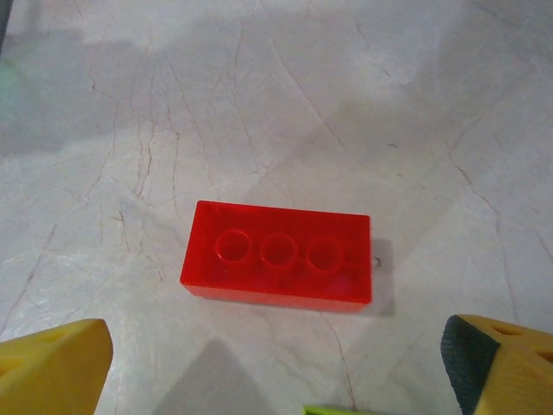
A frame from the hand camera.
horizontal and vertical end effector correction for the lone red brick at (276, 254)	Left: 0 mm and up: 4 mm.
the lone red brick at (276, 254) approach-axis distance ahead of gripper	34 mm.
